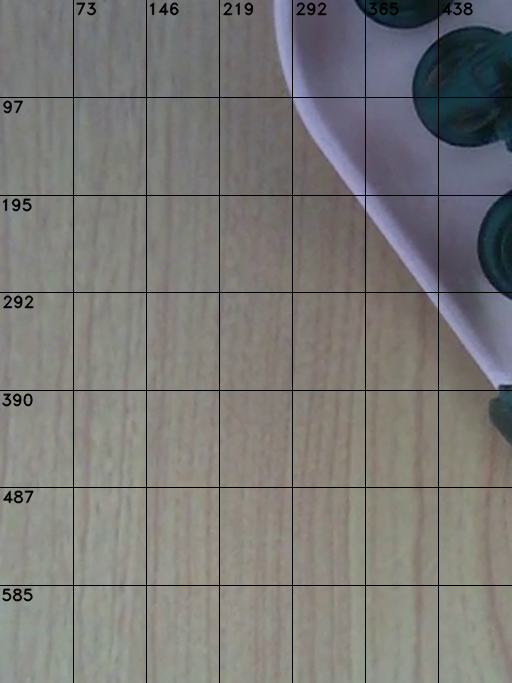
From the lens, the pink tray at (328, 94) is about 10 centimeters away.
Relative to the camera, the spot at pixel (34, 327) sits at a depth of 14 centimeters.
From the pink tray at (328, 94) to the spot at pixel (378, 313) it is 4 centimeters.
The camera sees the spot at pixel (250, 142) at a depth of 12 centimeters.
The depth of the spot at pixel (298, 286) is 12 centimeters.
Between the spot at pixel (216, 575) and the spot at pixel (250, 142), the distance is 9 centimeters.
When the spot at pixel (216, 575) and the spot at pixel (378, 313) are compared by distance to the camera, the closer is the spot at pixel (378, 313).
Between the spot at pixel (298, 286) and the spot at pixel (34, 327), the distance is 5 centimeters.
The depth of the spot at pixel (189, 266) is 13 centimeters.
